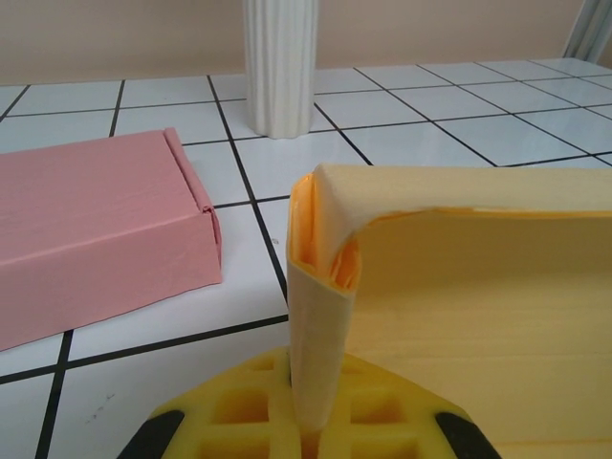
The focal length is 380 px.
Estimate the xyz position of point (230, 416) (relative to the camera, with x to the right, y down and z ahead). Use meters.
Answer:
(-0.014, 0.035, 0.071)

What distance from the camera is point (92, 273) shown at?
0.158 m

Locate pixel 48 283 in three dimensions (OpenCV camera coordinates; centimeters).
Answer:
(-10.3, 2.1, 15.1)

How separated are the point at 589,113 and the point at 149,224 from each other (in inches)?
18.59

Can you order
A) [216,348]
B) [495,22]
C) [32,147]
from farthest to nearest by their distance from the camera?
1. [495,22]
2. [32,147]
3. [216,348]

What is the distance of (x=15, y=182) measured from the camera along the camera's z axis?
0.185 meters

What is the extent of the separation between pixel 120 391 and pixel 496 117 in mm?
412

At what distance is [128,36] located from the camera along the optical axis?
0.459 m

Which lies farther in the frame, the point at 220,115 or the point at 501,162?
the point at 220,115

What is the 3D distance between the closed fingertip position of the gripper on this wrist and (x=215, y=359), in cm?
7.8

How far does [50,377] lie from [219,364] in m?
0.067

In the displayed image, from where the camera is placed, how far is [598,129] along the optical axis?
0.375 metres

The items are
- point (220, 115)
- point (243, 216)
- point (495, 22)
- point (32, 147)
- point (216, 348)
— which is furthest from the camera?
point (495, 22)

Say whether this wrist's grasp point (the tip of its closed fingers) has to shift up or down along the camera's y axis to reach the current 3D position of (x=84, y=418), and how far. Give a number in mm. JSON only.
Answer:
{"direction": "down", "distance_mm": 34}

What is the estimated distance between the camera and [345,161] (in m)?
0.303

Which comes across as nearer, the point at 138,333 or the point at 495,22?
the point at 138,333

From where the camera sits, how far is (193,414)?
63 mm

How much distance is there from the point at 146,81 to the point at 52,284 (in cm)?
36.8

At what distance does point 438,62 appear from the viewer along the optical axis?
59.8cm

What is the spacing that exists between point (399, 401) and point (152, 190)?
15.4 cm

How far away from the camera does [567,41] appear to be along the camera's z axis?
0.648m

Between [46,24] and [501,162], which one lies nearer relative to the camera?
[501,162]

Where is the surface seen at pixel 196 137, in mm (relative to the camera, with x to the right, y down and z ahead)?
(-94, -83, 331)

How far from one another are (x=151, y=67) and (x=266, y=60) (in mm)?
264

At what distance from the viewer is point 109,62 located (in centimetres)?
46.7

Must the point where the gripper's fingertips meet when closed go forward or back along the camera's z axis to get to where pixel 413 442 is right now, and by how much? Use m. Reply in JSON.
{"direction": "back", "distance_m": 0.037}

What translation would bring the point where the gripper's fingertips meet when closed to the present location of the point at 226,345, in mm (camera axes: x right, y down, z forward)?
(-35, 15, 71)
